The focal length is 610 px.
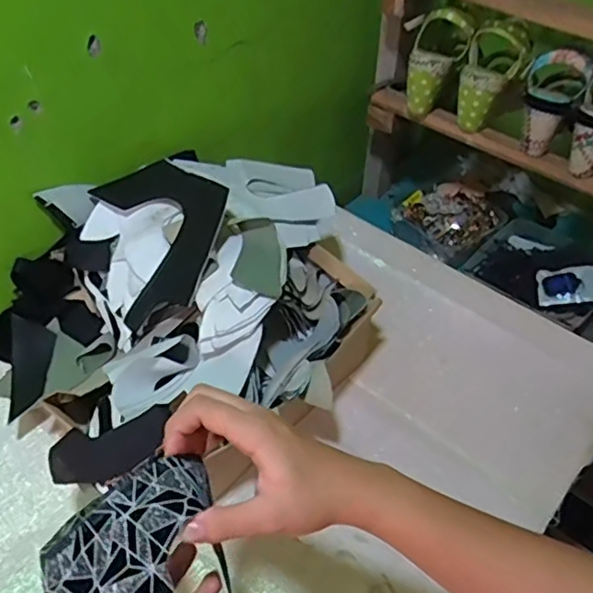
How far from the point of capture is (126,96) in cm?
72.6

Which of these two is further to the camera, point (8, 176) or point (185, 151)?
point (185, 151)

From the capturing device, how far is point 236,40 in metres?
0.824

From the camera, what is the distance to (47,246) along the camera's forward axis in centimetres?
72.1

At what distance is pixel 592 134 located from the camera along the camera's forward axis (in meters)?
0.794

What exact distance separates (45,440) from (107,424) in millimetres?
159

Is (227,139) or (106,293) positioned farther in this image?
(227,139)

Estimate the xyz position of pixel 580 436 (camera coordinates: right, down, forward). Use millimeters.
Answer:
(327, 161, 696)

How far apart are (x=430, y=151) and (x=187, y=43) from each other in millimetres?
784

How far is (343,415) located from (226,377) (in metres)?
0.160

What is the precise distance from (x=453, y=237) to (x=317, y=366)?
0.529 m

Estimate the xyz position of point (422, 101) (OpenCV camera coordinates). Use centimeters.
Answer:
(19.0, -29.3, 93.1)

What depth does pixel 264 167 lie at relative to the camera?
0.827m

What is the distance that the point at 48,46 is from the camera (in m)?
0.621

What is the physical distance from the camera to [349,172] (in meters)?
1.173

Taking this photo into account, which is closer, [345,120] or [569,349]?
[569,349]

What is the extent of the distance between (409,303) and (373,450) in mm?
222

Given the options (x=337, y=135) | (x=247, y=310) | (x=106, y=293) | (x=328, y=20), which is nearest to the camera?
(x=247, y=310)

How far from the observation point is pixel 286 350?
28.25 inches

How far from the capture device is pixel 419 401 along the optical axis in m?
0.726

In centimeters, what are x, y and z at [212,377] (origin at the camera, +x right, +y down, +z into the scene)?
(-8.7, 8.4, 62.9)

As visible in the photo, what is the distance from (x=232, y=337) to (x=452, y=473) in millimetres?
286

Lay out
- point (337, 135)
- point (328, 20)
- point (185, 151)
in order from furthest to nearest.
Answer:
point (337, 135) > point (328, 20) > point (185, 151)
